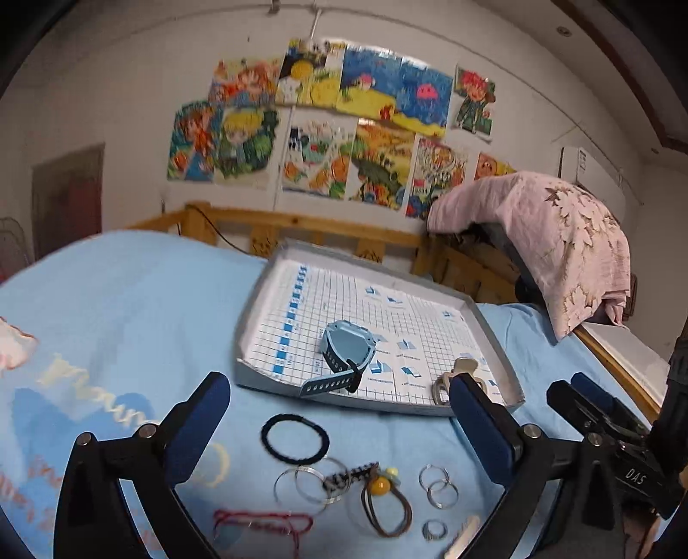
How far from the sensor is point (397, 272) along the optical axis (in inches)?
17.17

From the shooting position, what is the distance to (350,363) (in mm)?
228

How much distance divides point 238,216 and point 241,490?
1.037 m

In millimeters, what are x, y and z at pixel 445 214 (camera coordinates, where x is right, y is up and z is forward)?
(397, 323, 919)

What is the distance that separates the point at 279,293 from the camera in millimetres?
338

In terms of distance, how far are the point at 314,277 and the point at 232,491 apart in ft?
1.007

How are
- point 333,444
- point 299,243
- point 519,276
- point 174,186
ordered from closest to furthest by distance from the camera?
point 333,444
point 299,243
point 519,276
point 174,186

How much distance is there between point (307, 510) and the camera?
0.149m

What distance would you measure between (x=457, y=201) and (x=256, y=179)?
2.618 feet

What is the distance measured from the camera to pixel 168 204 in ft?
3.188

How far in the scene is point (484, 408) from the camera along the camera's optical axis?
7.8 cm

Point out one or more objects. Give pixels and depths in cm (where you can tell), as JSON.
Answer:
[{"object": "light-blue watch", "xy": [349, 348], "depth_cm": 25.9}, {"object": "yellow bead", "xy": [380, 486], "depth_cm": 17.4}, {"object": "pink cloth", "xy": [558, 241], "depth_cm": 42.5}, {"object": "grey tray", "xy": [494, 345], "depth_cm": 36.2}, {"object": "wooden rail", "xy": [324, 229], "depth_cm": 104.9}, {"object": "black hair tie", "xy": [295, 438]}]

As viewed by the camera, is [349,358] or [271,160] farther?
[271,160]

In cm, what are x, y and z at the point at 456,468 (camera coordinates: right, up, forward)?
(11.1, -16.2, 19.9)

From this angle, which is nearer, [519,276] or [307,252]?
[307,252]

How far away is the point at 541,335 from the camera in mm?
403

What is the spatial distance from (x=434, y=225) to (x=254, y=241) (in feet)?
2.418

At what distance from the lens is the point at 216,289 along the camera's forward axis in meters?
0.289
